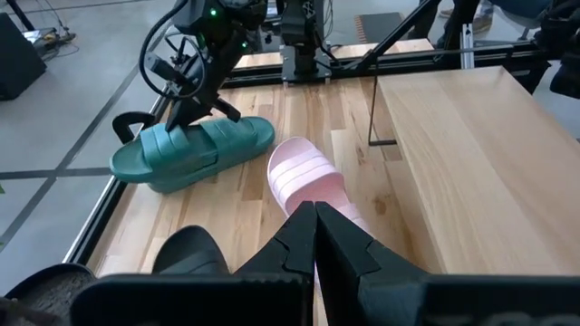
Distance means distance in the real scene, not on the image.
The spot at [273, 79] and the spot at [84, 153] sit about 204.3 cm from each other.
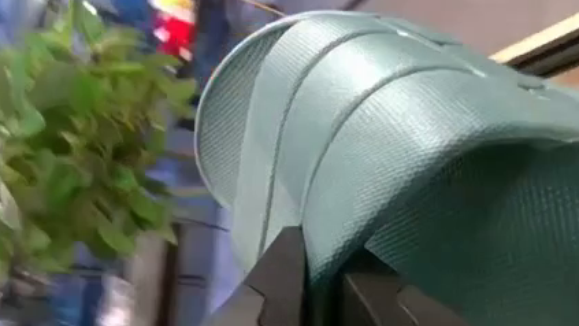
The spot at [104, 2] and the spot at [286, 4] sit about 158.7 cm from each other.
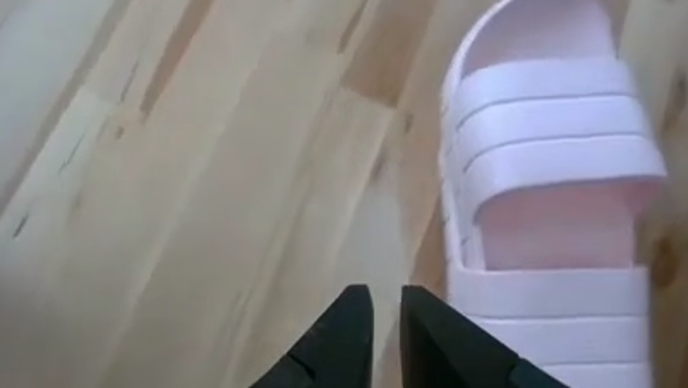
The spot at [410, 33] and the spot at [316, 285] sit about 18.3 cm from each other.
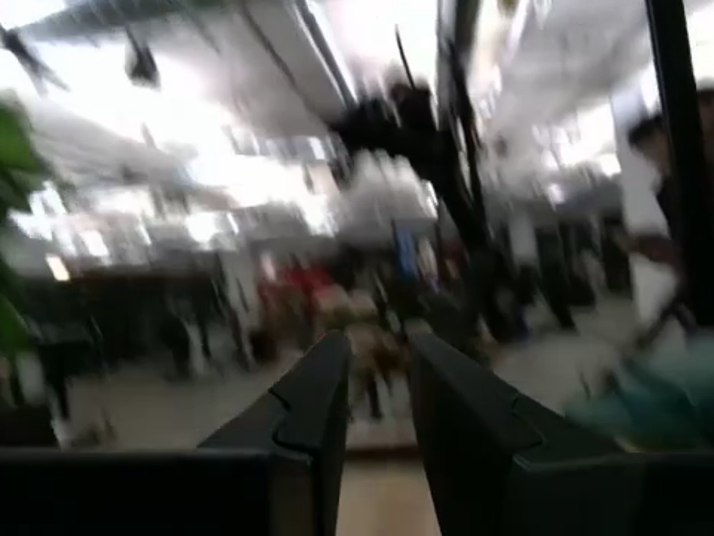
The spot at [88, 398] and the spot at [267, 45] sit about 412.6 cm from each other.
